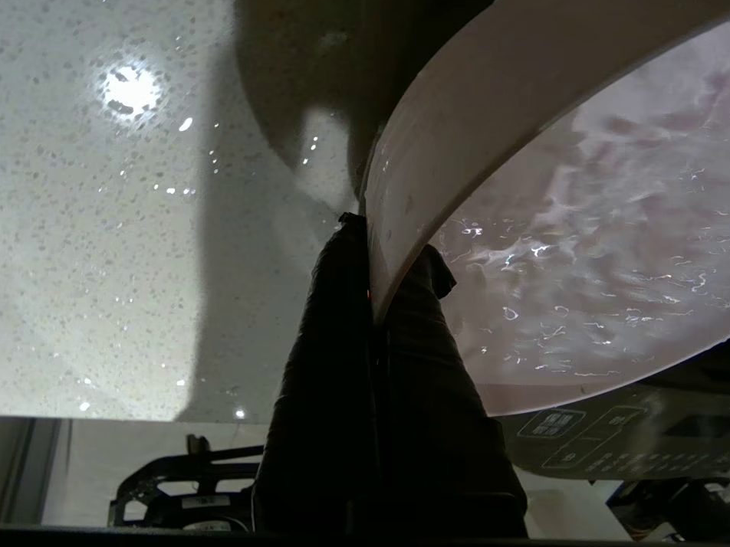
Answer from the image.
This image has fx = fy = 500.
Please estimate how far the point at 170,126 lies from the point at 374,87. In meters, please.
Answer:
approx 0.118 meters
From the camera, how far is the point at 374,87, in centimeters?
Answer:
That's 29.1 centimeters.
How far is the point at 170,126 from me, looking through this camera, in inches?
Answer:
It's roughly 10.3 inches from the lens.
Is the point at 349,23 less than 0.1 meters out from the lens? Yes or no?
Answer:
no
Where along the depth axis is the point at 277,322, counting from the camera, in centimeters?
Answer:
Roughly 37.3 centimeters.
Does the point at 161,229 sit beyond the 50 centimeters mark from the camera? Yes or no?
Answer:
no
